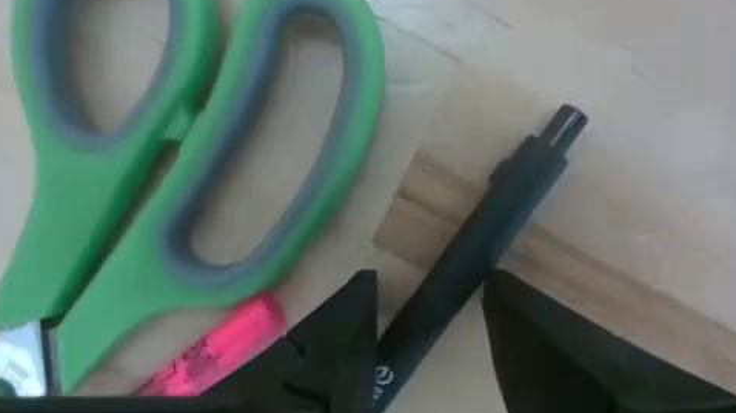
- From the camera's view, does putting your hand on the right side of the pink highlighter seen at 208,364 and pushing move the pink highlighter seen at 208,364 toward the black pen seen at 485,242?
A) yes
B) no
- B) no
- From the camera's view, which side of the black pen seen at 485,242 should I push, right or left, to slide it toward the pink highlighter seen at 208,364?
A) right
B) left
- A) right
